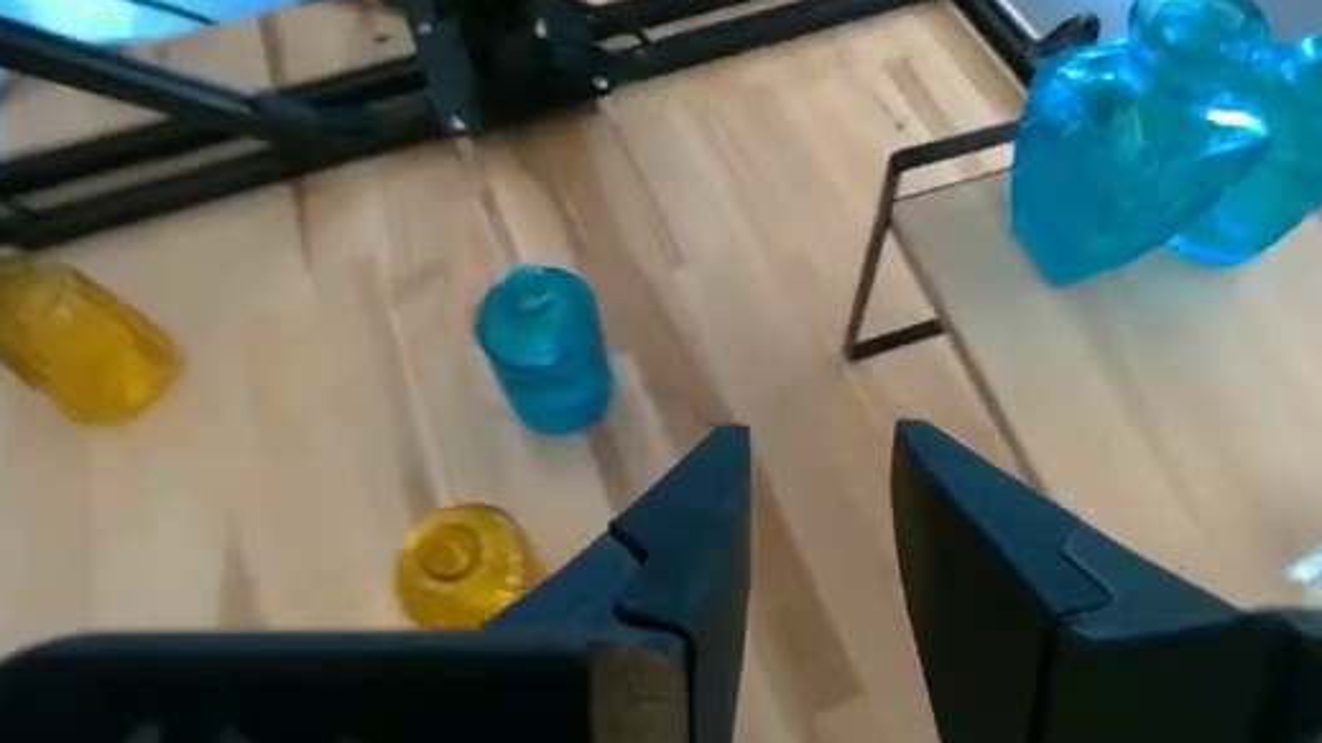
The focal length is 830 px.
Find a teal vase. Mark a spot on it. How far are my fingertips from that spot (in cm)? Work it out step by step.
Where the fingertips would meet: at (824, 454), depth ≈ 10.9 cm
Teal vase: at (1142, 123), depth ≈ 29.2 cm
Ahead = object depth - fingertip depth = 29.2 - 10.9 = 18.3 cm
Right of the fingertips ≈ 13.0 cm
Down from the fingertips ≈ -8.5 cm
Straight-line distance = √(ahead² + right² + down²) = √(18.3² + 13.0² + (-8.5)²) = 24.0 cm
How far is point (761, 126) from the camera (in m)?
0.62
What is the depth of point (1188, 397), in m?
0.34
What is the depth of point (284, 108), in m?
0.55
